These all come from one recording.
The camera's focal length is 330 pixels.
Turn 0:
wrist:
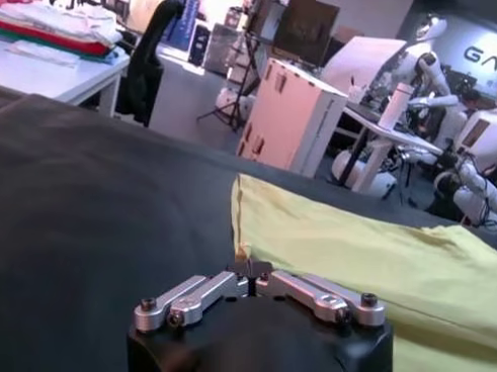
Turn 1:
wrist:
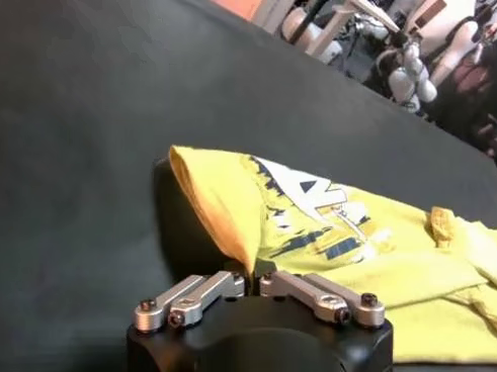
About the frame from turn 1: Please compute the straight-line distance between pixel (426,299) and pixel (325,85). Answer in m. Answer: approximately 0.37 m
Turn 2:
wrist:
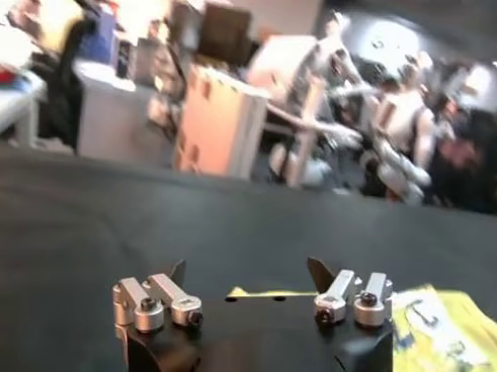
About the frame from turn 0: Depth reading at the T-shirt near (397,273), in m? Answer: approximately 0.42 m
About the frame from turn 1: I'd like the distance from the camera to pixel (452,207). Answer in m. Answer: approximately 0.56 m
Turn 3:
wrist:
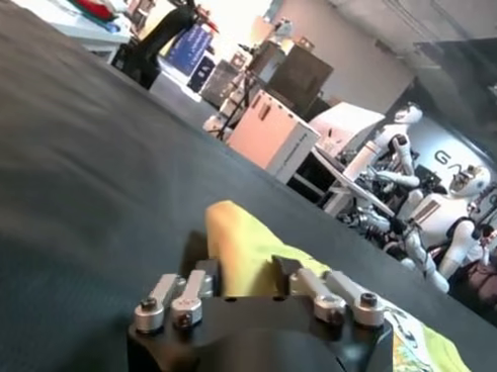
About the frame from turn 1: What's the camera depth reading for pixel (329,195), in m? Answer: approximately 0.32 m
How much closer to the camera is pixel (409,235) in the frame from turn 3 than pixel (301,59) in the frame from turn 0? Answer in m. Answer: 0.37 m
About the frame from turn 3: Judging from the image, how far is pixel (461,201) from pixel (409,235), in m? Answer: approximately 0.55 m
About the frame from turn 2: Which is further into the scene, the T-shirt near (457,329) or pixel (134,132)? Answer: pixel (134,132)
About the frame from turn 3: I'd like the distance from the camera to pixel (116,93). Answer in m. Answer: approximately 0.44 m
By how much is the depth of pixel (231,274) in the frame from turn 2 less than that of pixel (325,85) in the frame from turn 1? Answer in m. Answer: 0.19 m
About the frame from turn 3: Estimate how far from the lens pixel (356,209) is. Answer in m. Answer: approximately 2.39 m
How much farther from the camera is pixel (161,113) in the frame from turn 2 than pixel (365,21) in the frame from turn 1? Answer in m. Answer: 1.65 m
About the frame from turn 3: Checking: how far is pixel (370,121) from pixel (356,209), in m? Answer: approximately 0.66 m
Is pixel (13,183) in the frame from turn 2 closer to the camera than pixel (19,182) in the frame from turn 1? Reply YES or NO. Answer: NO
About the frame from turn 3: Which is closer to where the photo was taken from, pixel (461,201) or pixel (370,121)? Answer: pixel (461,201)
